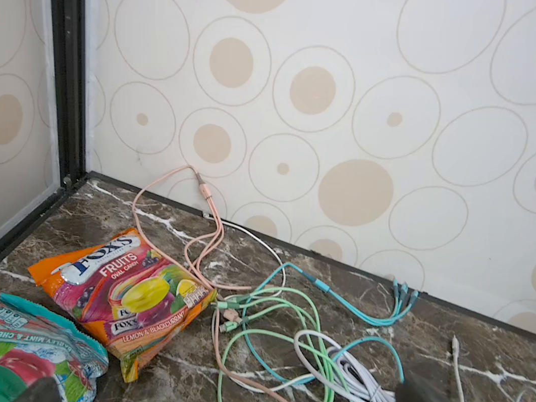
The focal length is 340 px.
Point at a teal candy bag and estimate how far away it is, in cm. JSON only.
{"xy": [24, 344], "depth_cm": 28.5}
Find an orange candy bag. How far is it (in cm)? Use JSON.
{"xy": [136, 298], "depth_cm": 35.0}
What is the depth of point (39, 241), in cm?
41.1
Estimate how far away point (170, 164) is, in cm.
54.1
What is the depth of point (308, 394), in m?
0.352
